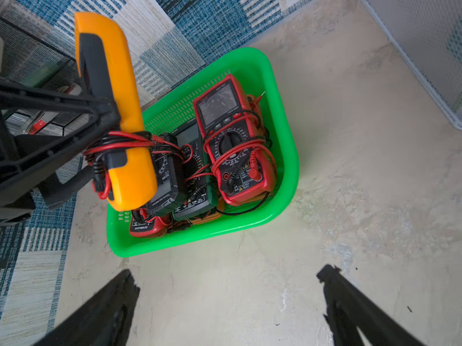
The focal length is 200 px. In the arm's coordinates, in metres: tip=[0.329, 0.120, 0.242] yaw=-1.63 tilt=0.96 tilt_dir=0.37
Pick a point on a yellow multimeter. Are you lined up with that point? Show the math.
Yellow multimeter: at (103, 58)
Where the gripper would land, going straight down: (311, 265)
Gap right in the image ~ -0.087 m
Gap up in the image ~ 0.144 m
Image right, in the arm's axes = (cos(yaw), sin(yaw)) = (cos(-1.63), sin(-1.63)) = (-0.059, -0.998)
Image up, in the arm's axes = (-sin(yaw), cos(yaw)) = (0.998, -0.059)
Move = gap right * image right + gap up * image up = -0.087 * (-0.059, -0.998) + 0.144 * (0.998, -0.059) = (0.149, 0.078) m
Goal = tip + move = (0.329, 0.120) + (0.149, 0.078) = (0.478, 0.198) m
Length of the move = sqrt(0.149**2 + 0.078**2) = 0.168 m
Lined up (within 0.02 m)? 0.168 >= 0.02, so no
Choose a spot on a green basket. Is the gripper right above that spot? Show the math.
Green basket: at (245, 63)
Where the gripper would land, going straight down: (311, 265)
Gap right in the image ~ -0.043 m
Gap up in the image ~ 0.282 m
Image right, in the arm's axes = (cos(yaw), sin(yaw)) = (cos(-1.63), sin(-1.63)) = (-0.059, -0.998)
Image up, in the arm's axes = (-sin(yaw), cos(yaw)) = (0.998, -0.059)
Move = gap right * image right + gap up * image up = -0.043 * (-0.059, -0.998) + 0.282 * (0.998, -0.059) = (0.284, 0.026) m
Goal = tip + move = (0.329, 0.120) + (0.284, 0.026) = (0.613, 0.146) m
Length of the move = sqrt(0.284**2 + 0.026**2) = 0.285 m
Lined up (within 0.02 m)? 0.285 >= 0.02, so no
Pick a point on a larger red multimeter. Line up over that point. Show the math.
Larger red multimeter: at (232, 127)
Where the gripper would land, going straight down: (311, 265)
Gap right in the image ~ -0.061 m
Gap up in the image ~ 0.166 m
Image right, in the arm's axes = (cos(yaw), sin(yaw)) = (cos(-1.63), sin(-1.63)) = (-0.059, -0.998)
Image up, in the arm's axes = (-sin(yaw), cos(yaw)) = (0.998, -0.059)
Move = gap right * image right + gap up * image up = -0.061 * (-0.059, -0.998) + 0.166 * (0.998, -0.059) = (0.169, 0.051) m
Goal = tip + move = (0.329, 0.120) + (0.169, 0.051) = (0.498, 0.171) m
Length of the move = sqrt(0.169**2 + 0.051**2) = 0.177 m
Lined up to begin with (within 0.02 m)? 0.177 >= 0.02, so no
